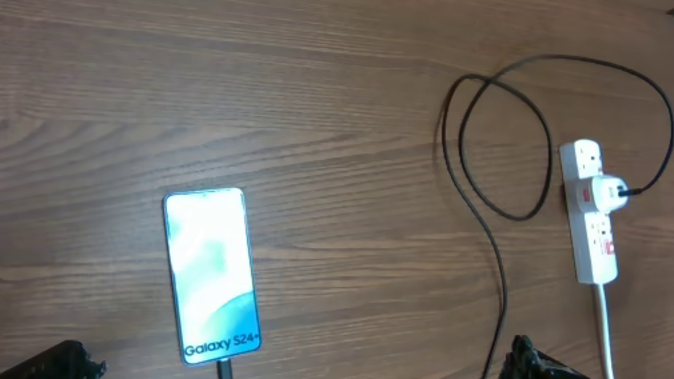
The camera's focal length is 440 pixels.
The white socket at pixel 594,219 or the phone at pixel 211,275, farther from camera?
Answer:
white socket
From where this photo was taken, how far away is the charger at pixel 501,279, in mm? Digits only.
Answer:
565
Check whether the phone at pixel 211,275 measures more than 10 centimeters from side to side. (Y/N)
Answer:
N
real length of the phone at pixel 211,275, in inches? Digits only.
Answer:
6.1
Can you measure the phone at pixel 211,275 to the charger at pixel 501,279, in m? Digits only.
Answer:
0.380
